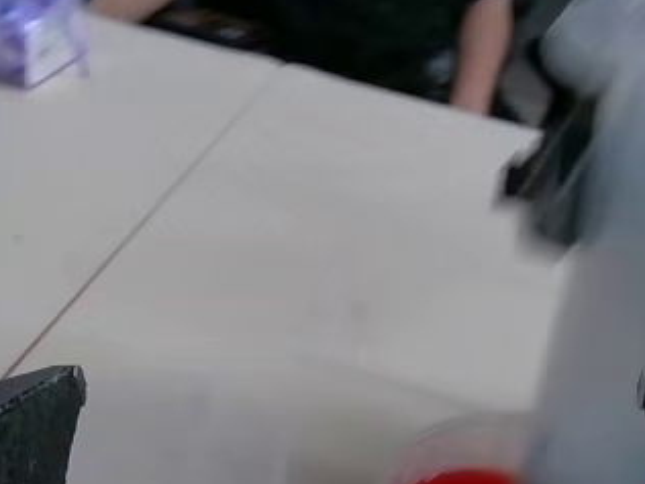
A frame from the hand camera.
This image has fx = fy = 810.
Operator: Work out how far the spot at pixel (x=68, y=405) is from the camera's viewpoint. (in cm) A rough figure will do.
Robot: ~9 cm
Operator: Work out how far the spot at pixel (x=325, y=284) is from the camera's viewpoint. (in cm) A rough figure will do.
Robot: ~47 cm
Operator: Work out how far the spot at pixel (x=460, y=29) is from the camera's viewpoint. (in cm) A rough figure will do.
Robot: ~114 cm
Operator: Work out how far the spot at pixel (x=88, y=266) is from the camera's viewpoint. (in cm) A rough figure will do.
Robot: ~44 cm
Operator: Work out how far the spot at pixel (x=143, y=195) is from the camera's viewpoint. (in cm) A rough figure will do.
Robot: ~52 cm
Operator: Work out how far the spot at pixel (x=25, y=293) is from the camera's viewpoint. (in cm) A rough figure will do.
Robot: ~41 cm
